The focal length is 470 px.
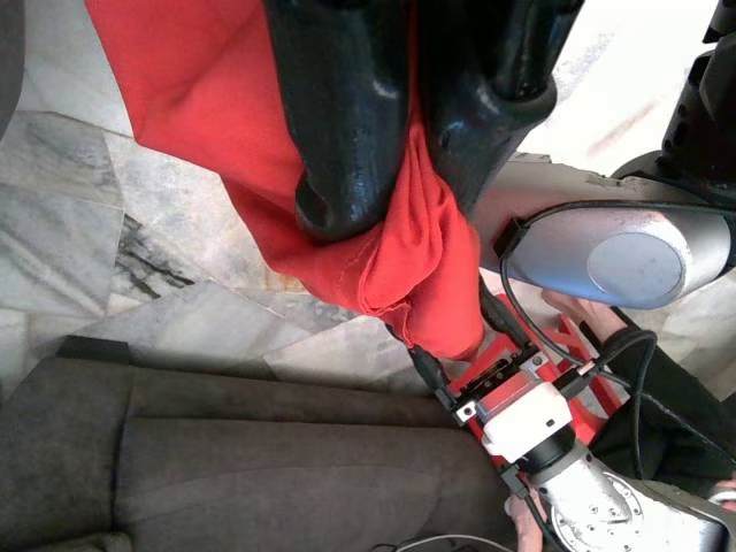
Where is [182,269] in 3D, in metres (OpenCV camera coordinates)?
(-0.363, -0.001, 0.903)

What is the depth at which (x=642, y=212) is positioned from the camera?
0.941 feet

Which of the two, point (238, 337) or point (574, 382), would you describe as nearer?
point (574, 382)

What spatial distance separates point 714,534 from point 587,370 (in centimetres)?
11.3

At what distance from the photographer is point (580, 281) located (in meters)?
0.32

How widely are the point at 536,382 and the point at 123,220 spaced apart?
0.80m

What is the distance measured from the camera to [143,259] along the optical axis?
879 millimetres

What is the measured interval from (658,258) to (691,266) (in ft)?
0.07

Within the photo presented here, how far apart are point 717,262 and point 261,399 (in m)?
0.81

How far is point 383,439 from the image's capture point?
935 mm

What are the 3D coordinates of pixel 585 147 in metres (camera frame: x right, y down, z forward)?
(0.488, -0.276, 1.045)

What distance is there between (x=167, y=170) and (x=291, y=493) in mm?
638

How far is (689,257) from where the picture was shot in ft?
0.94

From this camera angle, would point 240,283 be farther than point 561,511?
Yes

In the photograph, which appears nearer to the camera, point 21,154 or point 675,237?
point 675,237

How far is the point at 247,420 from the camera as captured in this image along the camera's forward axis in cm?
87.1

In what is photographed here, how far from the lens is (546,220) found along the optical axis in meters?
0.31

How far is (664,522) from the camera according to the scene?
28.5 centimetres

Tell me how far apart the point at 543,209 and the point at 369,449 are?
738 millimetres

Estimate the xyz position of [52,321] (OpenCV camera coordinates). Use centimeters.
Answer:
(-61.6, 10.0, 90.0)

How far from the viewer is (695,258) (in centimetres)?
28.8
